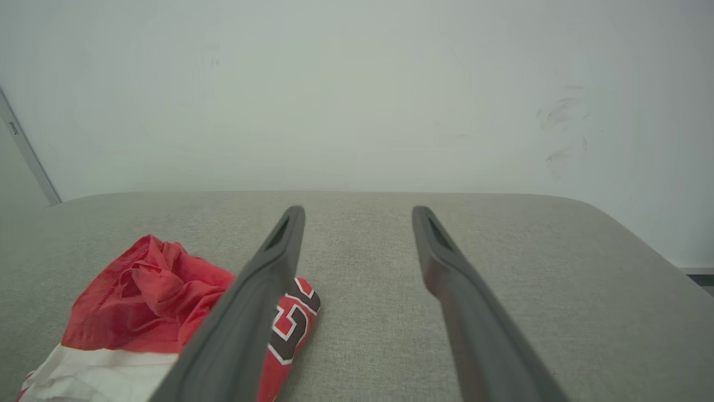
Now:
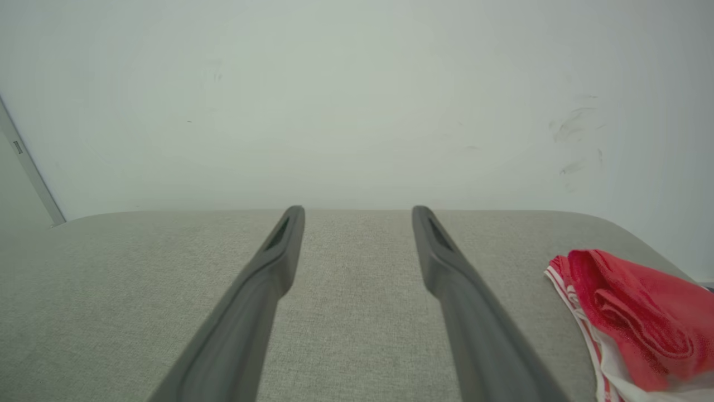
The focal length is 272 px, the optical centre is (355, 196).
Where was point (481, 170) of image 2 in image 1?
[471, 156]
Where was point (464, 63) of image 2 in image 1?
[457, 51]
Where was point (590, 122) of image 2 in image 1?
[576, 111]
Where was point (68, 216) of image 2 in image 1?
[64, 197]
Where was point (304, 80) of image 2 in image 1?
[301, 64]
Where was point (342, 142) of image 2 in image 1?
[338, 127]
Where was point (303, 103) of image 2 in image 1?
[300, 87]
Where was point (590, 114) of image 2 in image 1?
[576, 103]
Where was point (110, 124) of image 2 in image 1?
[107, 105]
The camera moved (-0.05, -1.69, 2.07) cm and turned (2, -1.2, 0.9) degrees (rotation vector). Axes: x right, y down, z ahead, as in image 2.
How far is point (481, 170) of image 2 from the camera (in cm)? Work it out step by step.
In image 1: (471, 156)
Lens distortion: small
Without the rotation = (471, 156) rotated by (-2, 1.2, -0.9) degrees = (477, 163)
Disparity in y = 163 - 170 = -7 px, too small to triangulate
Depth by eye: about 59.0 cm
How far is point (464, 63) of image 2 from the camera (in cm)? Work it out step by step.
In image 1: (457, 51)
Lens distortion: small
Without the rotation = (457, 51) rotated by (-2, 1.2, -0.9) degrees = (459, 60)
Disparity in x = 459 - 464 = -5 px, too small to triangulate
Depth by eye: about 51.6 cm
